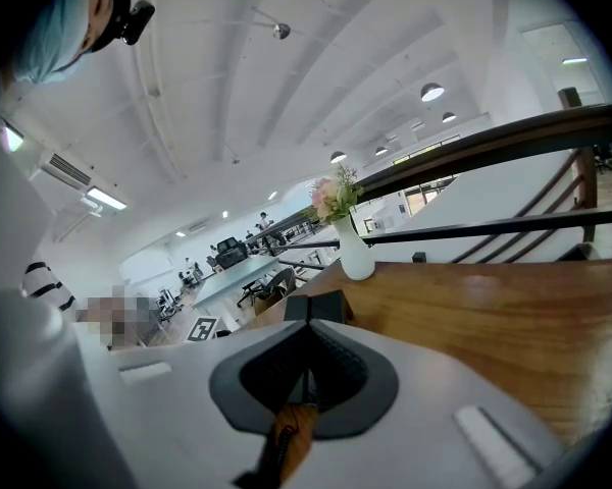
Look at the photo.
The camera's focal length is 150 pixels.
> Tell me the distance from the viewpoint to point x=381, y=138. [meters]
It's 5.416 meters away.
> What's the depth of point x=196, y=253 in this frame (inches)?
221.5 inches, roughly.
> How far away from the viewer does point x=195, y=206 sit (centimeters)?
About 434.0 centimeters from the camera.
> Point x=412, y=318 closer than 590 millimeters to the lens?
yes
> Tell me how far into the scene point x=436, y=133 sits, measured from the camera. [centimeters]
Maybe 391.2 centimeters.
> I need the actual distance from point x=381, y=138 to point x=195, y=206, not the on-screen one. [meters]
Roughly 7.601 meters.
